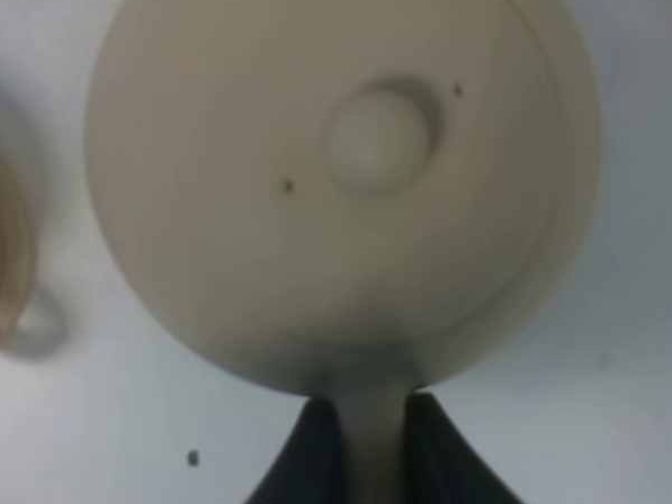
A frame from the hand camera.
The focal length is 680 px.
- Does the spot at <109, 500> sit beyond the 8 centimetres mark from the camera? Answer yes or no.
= yes
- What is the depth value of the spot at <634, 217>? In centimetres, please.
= 18.0
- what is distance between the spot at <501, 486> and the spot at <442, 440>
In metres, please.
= 0.013
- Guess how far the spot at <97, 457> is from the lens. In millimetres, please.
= 179
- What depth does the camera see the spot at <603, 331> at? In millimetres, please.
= 185
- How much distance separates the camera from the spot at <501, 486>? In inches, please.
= 3.4
